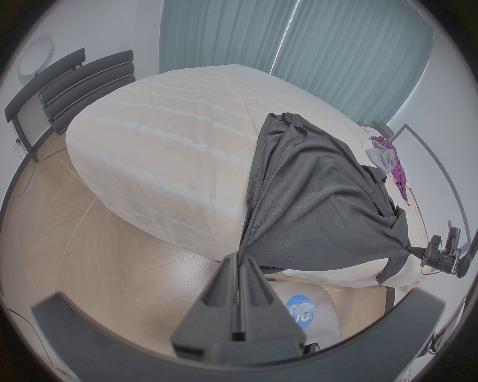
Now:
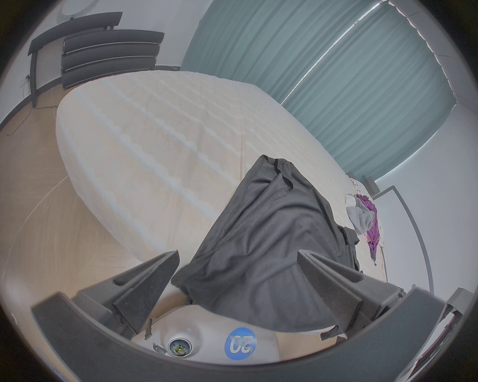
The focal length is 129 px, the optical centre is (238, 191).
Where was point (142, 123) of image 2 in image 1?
[154, 115]
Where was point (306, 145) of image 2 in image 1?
[307, 102]
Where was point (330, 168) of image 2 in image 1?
[337, 119]
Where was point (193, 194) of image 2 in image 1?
[221, 152]
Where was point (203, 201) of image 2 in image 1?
[231, 155]
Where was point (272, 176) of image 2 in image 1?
[284, 128]
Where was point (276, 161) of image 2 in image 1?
[284, 115]
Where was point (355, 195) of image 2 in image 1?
[370, 138]
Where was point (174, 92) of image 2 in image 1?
[169, 87]
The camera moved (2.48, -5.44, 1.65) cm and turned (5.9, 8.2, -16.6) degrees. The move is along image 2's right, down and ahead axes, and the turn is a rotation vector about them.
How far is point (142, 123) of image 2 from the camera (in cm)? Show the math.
Match in image 1: (154, 115)
Lens distortion: too large to triangulate
Estimated depth ≈ 18.4 cm
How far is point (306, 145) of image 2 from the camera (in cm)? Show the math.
Match in image 1: (307, 102)
Lens distortion: too large to triangulate
Estimated depth ≈ 68.3 cm
